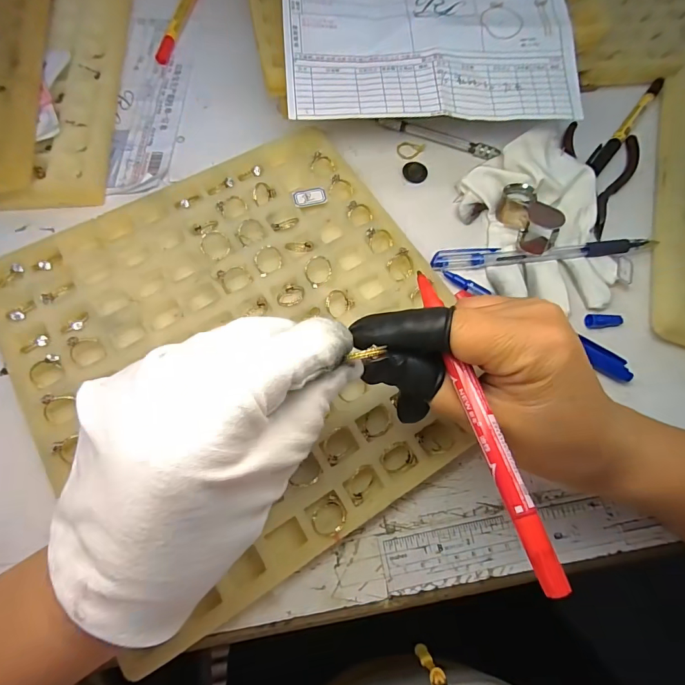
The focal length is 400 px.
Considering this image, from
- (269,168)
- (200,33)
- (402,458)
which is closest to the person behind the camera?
(402,458)

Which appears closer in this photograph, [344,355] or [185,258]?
[344,355]

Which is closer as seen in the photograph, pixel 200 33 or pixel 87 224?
pixel 87 224

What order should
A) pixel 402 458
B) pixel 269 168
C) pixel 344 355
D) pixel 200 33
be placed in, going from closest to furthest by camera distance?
pixel 344 355 → pixel 402 458 → pixel 269 168 → pixel 200 33

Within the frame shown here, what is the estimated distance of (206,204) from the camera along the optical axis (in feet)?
0.919

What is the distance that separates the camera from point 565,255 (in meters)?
0.290

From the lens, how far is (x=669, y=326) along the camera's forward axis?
0.261 metres

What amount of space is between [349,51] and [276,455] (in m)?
0.286

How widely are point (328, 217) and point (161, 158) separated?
147 millimetres

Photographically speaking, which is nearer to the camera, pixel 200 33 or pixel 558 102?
pixel 558 102

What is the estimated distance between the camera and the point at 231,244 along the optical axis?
0.271 metres

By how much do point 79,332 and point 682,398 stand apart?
0.392 m

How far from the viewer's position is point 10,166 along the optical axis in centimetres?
26.5

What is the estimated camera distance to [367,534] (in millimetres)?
226

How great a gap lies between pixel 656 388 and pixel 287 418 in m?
0.262

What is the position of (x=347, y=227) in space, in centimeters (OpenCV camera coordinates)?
(0.3, -8.2, 28.1)

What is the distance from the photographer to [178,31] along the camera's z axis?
0.356 m

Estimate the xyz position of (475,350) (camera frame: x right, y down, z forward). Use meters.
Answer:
(0.050, 0.003, 0.149)

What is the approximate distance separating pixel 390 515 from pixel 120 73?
0.410 m

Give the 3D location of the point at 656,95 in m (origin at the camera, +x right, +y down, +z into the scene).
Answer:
(0.280, -0.221, 0.353)

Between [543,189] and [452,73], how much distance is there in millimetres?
104

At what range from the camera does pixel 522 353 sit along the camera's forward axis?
0.144 m

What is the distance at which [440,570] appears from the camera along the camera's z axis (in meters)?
0.221
